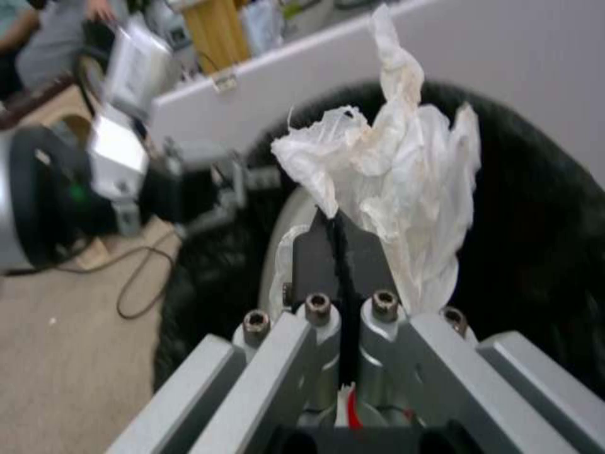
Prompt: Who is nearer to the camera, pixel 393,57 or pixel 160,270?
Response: pixel 393,57

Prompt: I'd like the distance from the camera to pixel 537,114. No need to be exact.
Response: 20 inches

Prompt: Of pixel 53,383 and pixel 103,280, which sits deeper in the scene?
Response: pixel 103,280

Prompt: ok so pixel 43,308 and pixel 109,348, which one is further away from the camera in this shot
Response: pixel 43,308

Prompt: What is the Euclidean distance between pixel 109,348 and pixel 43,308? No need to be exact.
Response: 19 inches

